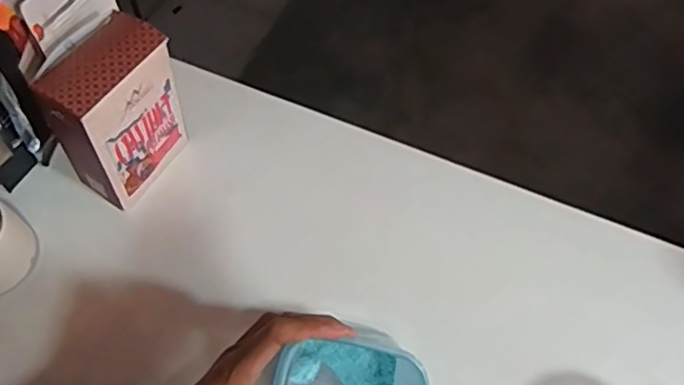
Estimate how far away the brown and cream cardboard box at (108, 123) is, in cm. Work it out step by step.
Edges: (73, 48), (169, 163)
Physical span ≈ 14.5 cm
Span in pixels = √((169 − 73)² + (163 − 48)²) = 150 px
Focal length ≈ 610 px
Distance = focal length × physical span ÷ span in pixels = 610 × 14.5 ÷ 150 = 59.0 cm
